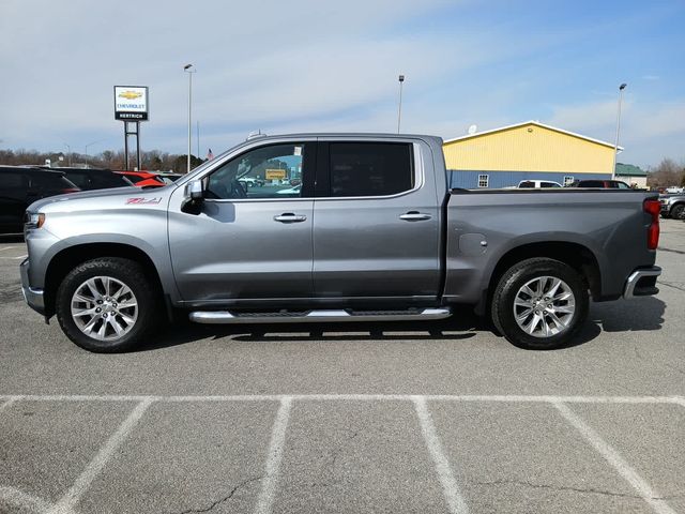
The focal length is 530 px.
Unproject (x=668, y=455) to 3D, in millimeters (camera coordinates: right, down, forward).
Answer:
(1896, 1155, 3096)

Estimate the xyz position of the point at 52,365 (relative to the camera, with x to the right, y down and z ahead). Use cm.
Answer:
(-247, 93, 454)

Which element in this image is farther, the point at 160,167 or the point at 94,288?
the point at 160,167

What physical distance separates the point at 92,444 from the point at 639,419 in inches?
139

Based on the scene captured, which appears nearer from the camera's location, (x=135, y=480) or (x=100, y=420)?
(x=135, y=480)

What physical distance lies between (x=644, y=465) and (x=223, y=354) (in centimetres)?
333

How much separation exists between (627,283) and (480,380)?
184cm

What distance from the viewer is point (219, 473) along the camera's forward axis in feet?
9.50

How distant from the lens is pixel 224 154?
4.83m

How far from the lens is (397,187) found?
485 cm

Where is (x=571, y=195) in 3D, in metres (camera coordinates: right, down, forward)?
(2.08, -0.56, 4.86)

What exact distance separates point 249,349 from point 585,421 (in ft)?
9.33

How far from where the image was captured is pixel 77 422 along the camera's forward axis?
3.50 meters

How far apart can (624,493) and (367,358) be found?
7.67ft

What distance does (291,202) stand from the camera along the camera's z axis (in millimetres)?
4727

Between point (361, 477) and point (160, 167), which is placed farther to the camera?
point (160, 167)

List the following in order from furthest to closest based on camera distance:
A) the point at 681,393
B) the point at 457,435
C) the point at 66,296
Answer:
the point at 66,296 > the point at 681,393 > the point at 457,435

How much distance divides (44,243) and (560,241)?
181 inches

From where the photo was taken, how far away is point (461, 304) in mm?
5008

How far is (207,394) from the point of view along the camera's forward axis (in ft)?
12.9

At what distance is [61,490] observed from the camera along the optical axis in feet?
9.00

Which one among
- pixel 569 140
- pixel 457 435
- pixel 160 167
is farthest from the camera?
pixel 160 167

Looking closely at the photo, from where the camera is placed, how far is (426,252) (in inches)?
189
